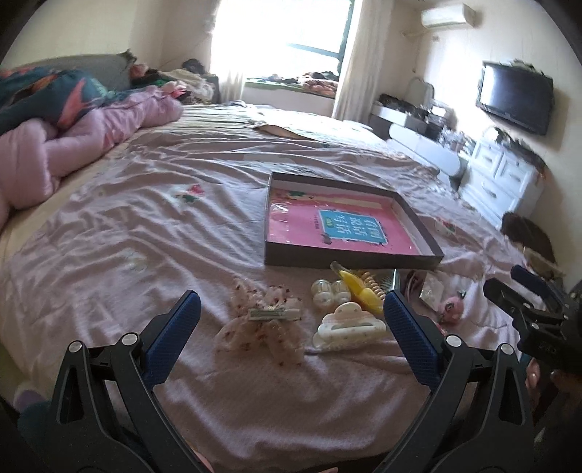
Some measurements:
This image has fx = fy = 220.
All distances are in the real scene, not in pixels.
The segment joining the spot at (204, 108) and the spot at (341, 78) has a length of 192.7 centimeters.
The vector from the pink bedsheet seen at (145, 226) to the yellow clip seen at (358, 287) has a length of 31.9 centimeters.
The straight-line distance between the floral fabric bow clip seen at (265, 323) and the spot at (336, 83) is 309.5 centimeters.
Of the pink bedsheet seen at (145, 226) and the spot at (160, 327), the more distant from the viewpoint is the pink bedsheet seen at (145, 226).
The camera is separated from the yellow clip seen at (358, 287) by 24.5 centimeters.
